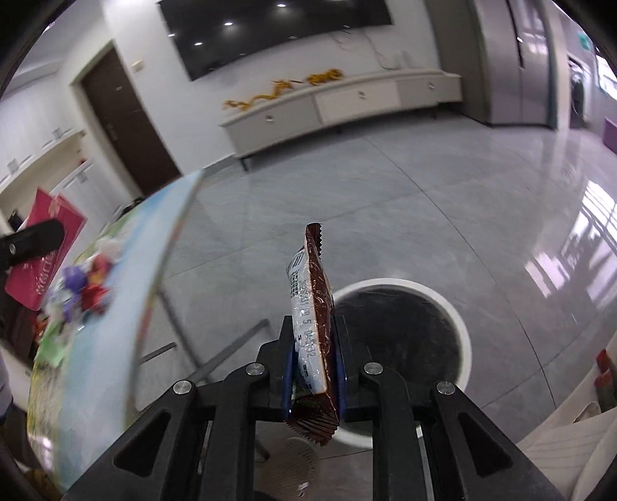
the surface at 265,202 camera range: 117.9 cm
the surface at 428,146 distance to camera: 113.7 cm
the surface at 327,357 distance from viewpoint: 8.8 cm
